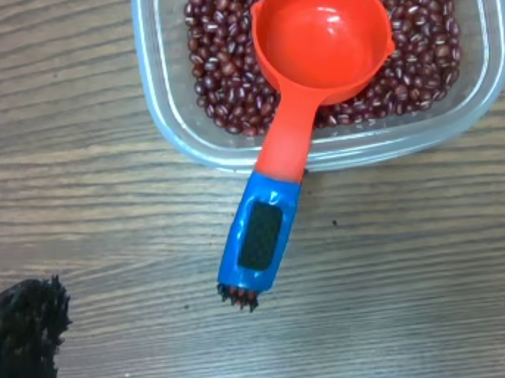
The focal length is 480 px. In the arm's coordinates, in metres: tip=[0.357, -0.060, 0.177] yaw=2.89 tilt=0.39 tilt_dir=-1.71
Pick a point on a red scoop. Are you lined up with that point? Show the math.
Red scoop: at (318, 46)
Going straight down, the gripper lands at: (315, 180)
Offset right in the picture ≈ 0.002 m
Offset up in the picture ≈ 0.073 m
Picture right, in the arm's axes = (cos(yaw), sin(yaw)) = (cos(2.89), sin(2.89)) = (-0.969, 0.249)
Picture up, in the arm's axes = (-sin(yaw), cos(yaw)) = (-0.249, -0.969)
Move = offset right * picture right + offset up * picture up = 0.002 * (-0.969, 0.249) + 0.073 * (-0.249, -0.969) = (-0.020, -0.070) m
New position = tip + move = (0.357, -0.060) + (-0.020, -0.070) = (0.337, -0.130) m
Length of the move = sqrt((-0.020)^2 + (-0.070)^2) = 0.073 m
Lined up (within 0.02 m)? 0.073 >= 0.02, so no
